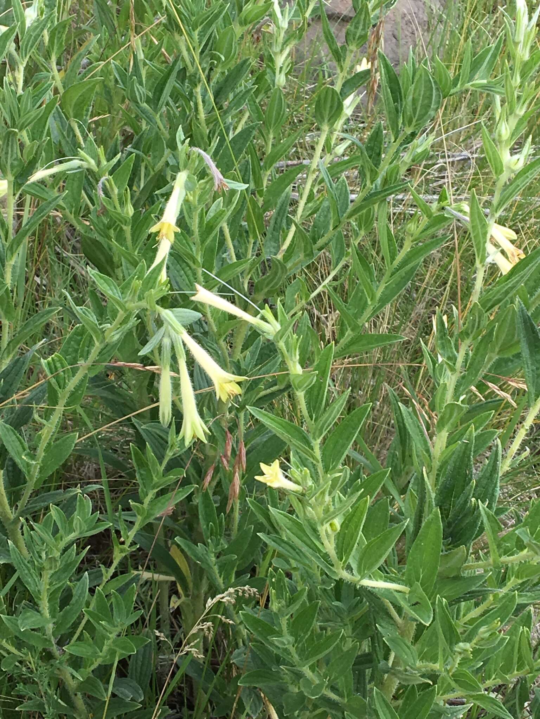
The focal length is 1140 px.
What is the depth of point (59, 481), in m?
0.935
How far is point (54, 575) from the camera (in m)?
0.700
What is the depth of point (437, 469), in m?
0.643
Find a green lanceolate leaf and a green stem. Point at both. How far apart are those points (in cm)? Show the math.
Green lanceolate leaf: at (391, 94), depth ~ 75.0 cm
Green stem: at (59, 414), depth ~ 68.4 cm
Difference in the image plane ~ 29.3 cm
Depth difference = 75.0 - 68.4 = 6.6 cm
Total distance = sqrt(difference in the image plane**2 + depth difference**2) = sqrt(29.3**2 + 6.6**2) = 30.0 cm
